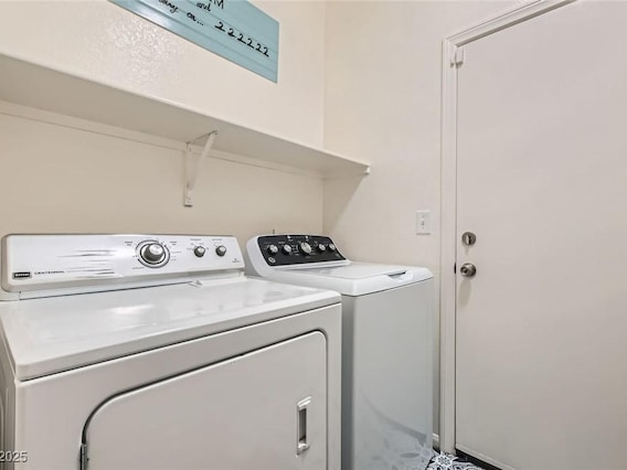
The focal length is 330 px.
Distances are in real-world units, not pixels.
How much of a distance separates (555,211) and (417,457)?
1216 mm

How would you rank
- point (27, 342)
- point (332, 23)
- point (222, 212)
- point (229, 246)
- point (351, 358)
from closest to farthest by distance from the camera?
point (27, 342), point (351, 358), point (229, 246), point (222, 212), point (332, 23)

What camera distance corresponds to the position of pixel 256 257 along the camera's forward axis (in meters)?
1.50

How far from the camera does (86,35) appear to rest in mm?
1258

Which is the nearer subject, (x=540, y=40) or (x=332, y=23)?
(x=540, y=40)

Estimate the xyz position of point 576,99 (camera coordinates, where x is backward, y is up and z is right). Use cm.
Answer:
(-132, 56, 108)

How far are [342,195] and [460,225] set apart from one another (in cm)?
79

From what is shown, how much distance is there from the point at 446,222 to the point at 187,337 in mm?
1396

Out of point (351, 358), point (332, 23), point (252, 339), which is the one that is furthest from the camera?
point (332, 23)

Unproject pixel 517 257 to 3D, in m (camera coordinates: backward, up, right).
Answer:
(-1.46, -0.10, 0.92)

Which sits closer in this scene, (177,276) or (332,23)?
(177,276)

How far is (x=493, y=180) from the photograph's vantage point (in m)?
1.53

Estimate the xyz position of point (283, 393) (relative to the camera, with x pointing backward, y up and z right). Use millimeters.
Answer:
(-827, -402, -77)

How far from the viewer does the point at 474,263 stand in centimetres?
158

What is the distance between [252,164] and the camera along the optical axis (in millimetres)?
1830

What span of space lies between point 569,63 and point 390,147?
2.82 feet

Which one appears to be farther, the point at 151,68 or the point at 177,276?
the point at 151,68

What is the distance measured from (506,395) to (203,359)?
4.76 feet

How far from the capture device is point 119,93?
1.04 meters

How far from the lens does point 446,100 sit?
5.47 ft

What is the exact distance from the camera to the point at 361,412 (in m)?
1.09

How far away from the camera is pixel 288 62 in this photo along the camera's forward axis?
6.73 feet

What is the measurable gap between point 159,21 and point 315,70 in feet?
3.47
